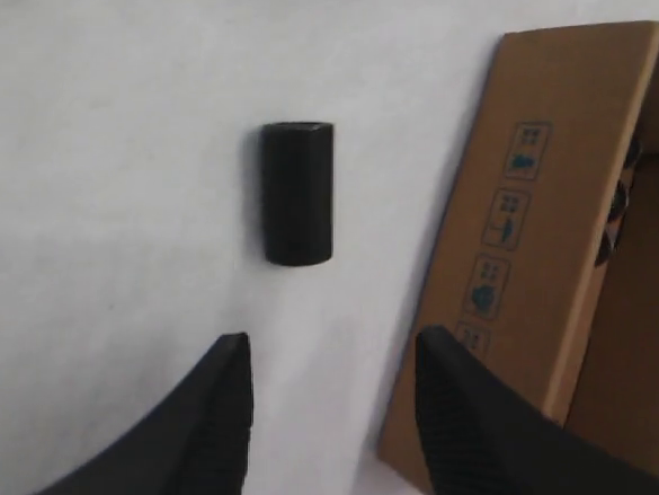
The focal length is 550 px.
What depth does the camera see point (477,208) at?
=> That's 17.5 centimetres.
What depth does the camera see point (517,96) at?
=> That's 17.2 centimetres.
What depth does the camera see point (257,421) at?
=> That's 9.8 centimetres.
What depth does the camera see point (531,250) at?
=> That's 16.0 centimetres.
